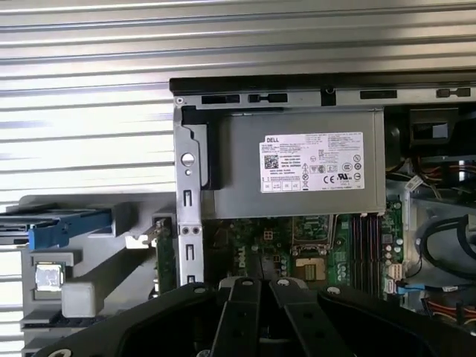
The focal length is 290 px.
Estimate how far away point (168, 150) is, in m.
0.375
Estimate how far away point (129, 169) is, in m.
0.376
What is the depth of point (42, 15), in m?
0.369
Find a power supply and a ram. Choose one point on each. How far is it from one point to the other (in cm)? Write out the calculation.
Power supply: at (297, 167), depth ~ 22.0 cm
Ram: at (364, 254), depth ~ 36.2 cm
Difference across the image ~ 15.1 cm
Depth difference = 36.2 - 22.0 = 14.2 cm
Straight-line distance = sqrt(difference across the image**2 + depth difference**2) = sqrt(15.1**2 + 14.2**2) = 20.7 cm
